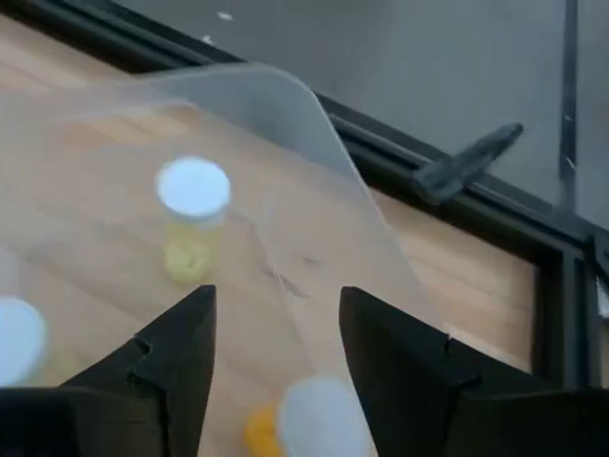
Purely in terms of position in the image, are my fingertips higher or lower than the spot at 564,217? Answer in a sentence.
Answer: In the image, the fingertips appear lower than the spot at 564,217.
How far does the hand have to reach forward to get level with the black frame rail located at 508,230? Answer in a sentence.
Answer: Along where the gripper points, the separation between its tips and the black frame rail located at 508,230 is 12.4 centimeters.
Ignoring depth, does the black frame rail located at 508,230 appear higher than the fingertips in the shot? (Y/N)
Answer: Y.
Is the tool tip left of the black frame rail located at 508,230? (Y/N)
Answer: Y.
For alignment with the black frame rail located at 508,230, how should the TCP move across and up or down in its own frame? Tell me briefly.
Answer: Move 14.1 centimeters right and 2.7 centimeters down.
